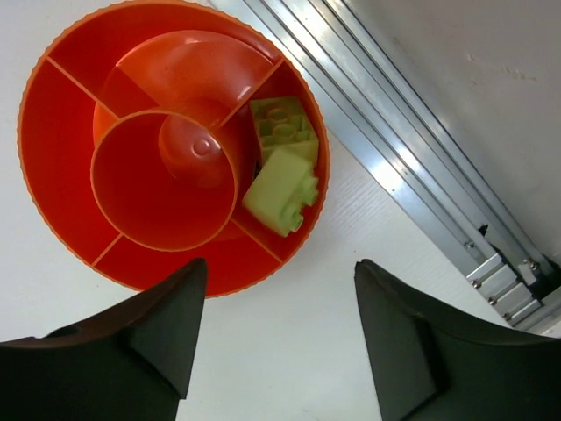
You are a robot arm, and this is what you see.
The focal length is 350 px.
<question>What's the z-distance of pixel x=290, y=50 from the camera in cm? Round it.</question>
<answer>The camera is 26 centimeters from pixel x=290, y=50.</answer>
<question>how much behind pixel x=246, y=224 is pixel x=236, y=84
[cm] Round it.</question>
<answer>It's 4 centimeters farther away.</answer>
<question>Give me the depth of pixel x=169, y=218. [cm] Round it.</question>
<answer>That's 19 centimeters.</answer>
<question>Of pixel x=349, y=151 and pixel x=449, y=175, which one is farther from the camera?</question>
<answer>That would be pixel x=449, y=175.</answer>
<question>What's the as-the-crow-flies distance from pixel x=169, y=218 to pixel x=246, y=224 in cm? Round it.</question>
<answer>Around 4 centimeters.</answer>
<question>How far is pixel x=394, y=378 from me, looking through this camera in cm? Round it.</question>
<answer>Approximately 10 centimeters.</answer>
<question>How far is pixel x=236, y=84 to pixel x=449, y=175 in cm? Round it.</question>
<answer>Somewhere around 21 centimeters.</answer>
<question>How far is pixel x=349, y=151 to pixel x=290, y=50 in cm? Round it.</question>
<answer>Around 9 centimeters.</answer>
